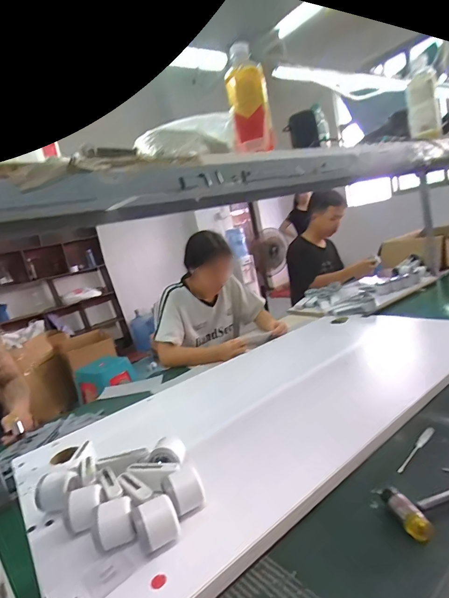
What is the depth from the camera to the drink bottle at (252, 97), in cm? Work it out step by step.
Opposite edges: (239, 42), (256, 152)
Physical size across the line of sight ≈ 19.3 cm
Size in the image = √((256 − 239)² + (152 − 42)²) = 111 px
Focal length ≈ 350 px
Depth = focal length × physical size ÷ size in the image = 350 × 19.3 ÷ 111 = 60.9 cm
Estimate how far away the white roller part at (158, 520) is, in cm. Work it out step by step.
Opposite edges: (144, 502), (166, 545)
Physical size across the line of sight ≈ 6.8 cm
Size in the image = √((166 − 144)² + (545 − 502)²) = 48 px
Depth = focal length × physical size ÷ size in the image = 350 × 6.8 ÷ 48 = 49.6 cm
